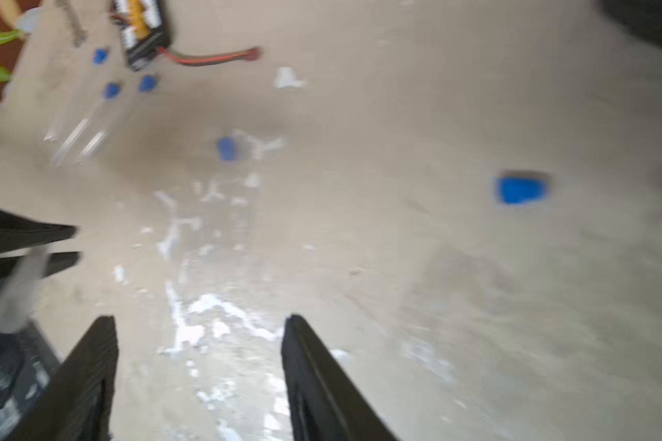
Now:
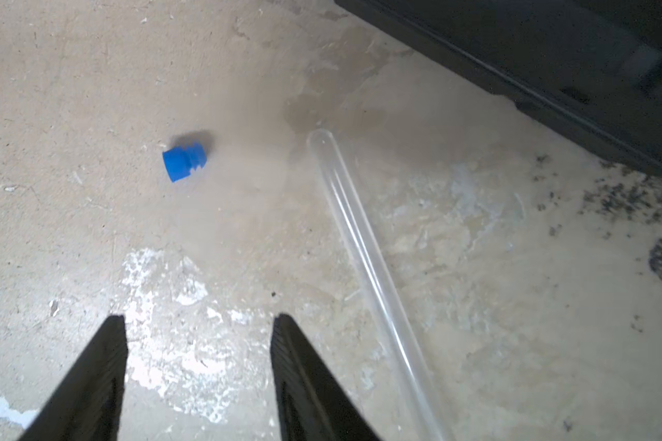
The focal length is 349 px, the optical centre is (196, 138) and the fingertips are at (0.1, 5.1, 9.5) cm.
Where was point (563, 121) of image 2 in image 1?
out of view
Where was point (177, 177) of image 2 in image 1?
[503, 202]
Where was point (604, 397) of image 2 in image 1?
out of view
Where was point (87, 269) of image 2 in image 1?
[394, 253]
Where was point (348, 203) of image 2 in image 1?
out of view
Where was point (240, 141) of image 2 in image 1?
[588, 189]
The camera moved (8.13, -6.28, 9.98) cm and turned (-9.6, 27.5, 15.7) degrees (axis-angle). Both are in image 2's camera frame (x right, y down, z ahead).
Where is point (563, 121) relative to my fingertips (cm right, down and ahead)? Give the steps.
Same point in image 1: out of view, so can't triangulate
Depth ≈ 13.5 cm
Right of the camera = (x − centre x) × depth ÷ focal length = (563 − 196) × 13.5 ÷ 349 = 14.2 cm
Down from the camera = (y − centre y) × depth ÷ focal length = (121 − 138) × 13.5 ÷ 349 = -0.7 cm
Offset = (right, down, depth) − fingertips = (14.2, -0.7, 13.5) − (0.1, 5.1, 9.5) = (14.1, -5.8, 4.0) cm
Between the fingers? no
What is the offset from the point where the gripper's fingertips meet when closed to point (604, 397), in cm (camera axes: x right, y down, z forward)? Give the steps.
Same point in image 1: out of view, so can't triangulate
Depth ≈ 15.7 cm
Right of the camera ≈ 18.5 cm
Down from the camera ≈ 11.0 cm
Offset = (right, down, depth) − fingertips = (18.5, 11.0, 15.7) − (0.1, 5.1, 9.5) = (18.4, 5.9, 6.2) cm
Between the fingers? no
